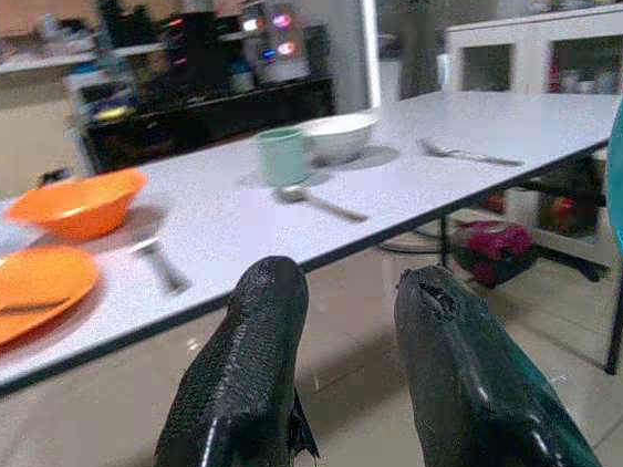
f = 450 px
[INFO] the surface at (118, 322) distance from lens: 0.381 metres
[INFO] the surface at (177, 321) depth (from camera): 0.378 metres
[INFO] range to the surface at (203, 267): 0.463 metres
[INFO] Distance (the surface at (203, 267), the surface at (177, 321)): 0.094 metres
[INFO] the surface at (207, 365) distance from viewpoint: 0.065 metres
